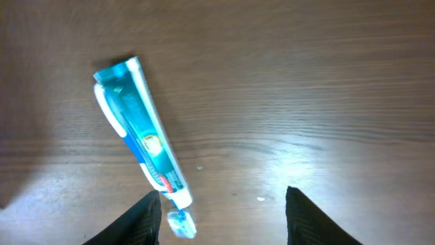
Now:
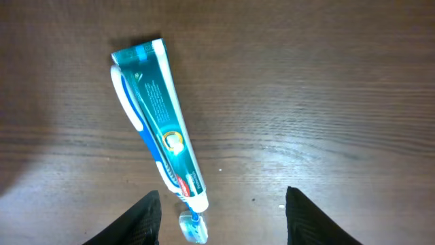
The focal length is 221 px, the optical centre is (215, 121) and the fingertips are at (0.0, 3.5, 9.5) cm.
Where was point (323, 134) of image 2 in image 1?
[287, 129]
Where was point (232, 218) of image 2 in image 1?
[217, 213]
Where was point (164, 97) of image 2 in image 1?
[141, 106]
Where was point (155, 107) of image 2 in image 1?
[134, 115]
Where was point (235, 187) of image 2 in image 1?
[216, 183]
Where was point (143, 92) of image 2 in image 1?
[122, 103]
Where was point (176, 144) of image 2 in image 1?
[154, 146]
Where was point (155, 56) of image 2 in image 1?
[129, 73]
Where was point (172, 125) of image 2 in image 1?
[149, 130]
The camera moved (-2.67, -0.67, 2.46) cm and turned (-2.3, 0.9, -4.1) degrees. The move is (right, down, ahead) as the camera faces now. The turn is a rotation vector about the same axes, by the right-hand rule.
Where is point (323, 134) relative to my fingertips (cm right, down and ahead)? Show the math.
Same point in image 1: (287, 129)
Lens distortion: small
Without the rotation = (287, 129) rotated by (2.3, -0.9, 4.1) degrees = (283, 125)
Parallax in x = 283 − 323 = -40 px
Pixels from centre = 283 − 215 = 68 px
Depth = (focal length × move right − pixels from centre × move ahead) ÷ parallax = (221 × (-2.67) − 68 × 2.46) ÷ (-40) = (-590.07 − 167.28) ÷ (-40) = -757.35 ÷ (-40) = 18.9 cm
Right of the camera = (x − centre x) × depth ÷ focal length = (323 − 215) × 18.9 ÷ 221 = 9.2 cm
Down from the camera = (y − centre y) × depth ÷ focal length = (134 − 121) × 18.9 ÷ 221 = 1.1 cm
Offset = (right, down, depth) − fingertips = (9.2, 1.1, 18.9) − (0.0, 3.5, 9.5) = (9.2, -2.4, 9.4) cm
Between the fingers? no
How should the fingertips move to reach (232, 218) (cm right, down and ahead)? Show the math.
Same point in image 1: (217, 213)
Lens distortion: small
Without the rotation = (217, 213) rotated by (2.3, -0.9, 4.1) degrees = (207, 203)
Parallax in x = 207 − 232 = -25 px
Pixels from centre = 207 − 215 = -8 px
Depth = (focal length × move right − pixels from centre × move ahead) ÷ parallax = (221 × (-2.67) − (-8) × 2.46) ÷ (-25) = (-590.07 − (-19.68)) ÷ (-25) = -570.39 ÷ (-25) = 22.8 cm
Right of the camera = (x − centre x) × depth ÷ focal length = (232 − 215) × 22.8 ÷ 221 = 1.8 cm
Down from the camera = (y − centre y) × depth ÷ focal length = (218 − 121) × 22.8 ÷ 221 = 10.0 cm
Offset = (right, down, depth) − fingertips = (1.8, 10.0, 22.8) − (0.0, 3.5, 9.5) = (1.8, 6.5, 13.3) cm
Between the fingers? no
